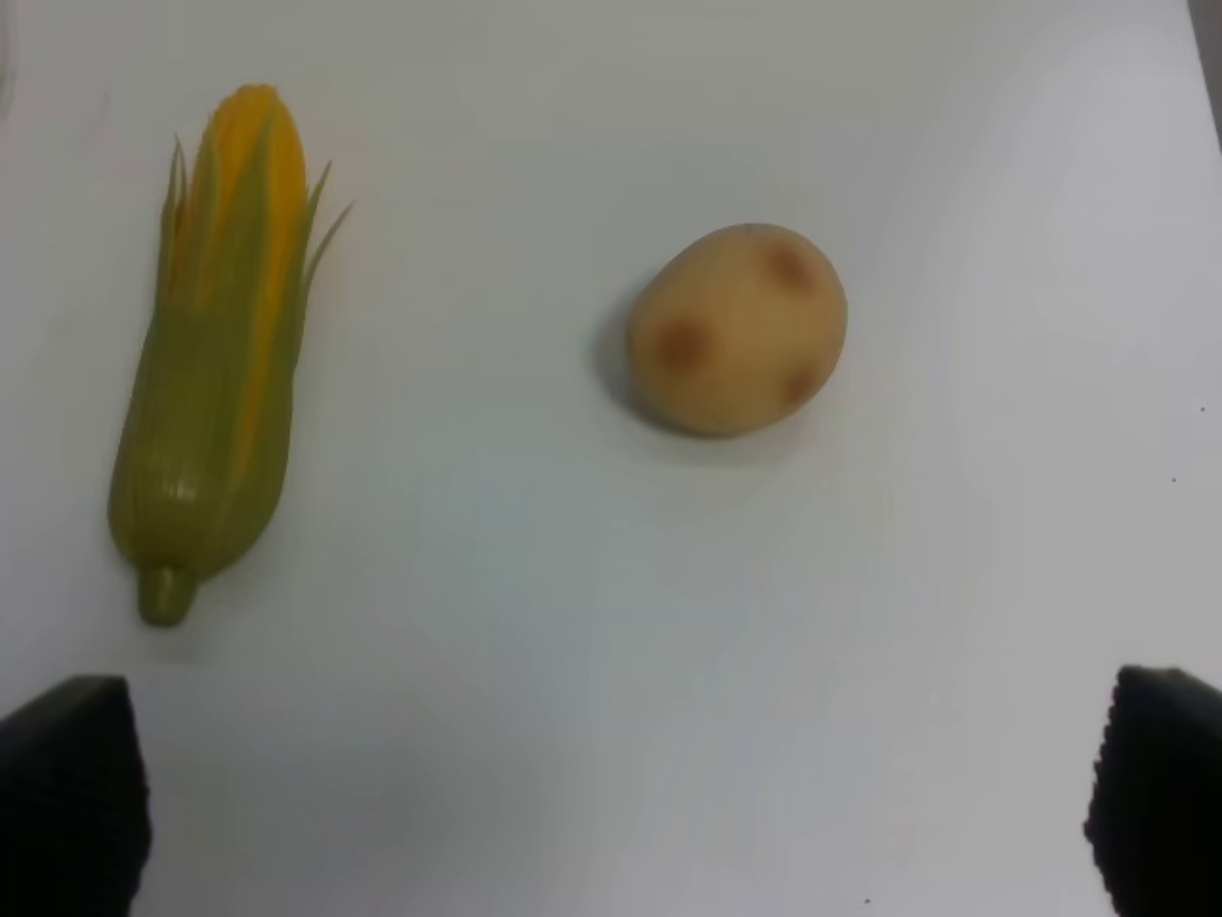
Can you tell whether the potato at (x=736, y=333) is broader than 16 cm?
Options: Yes | No
Answer: No
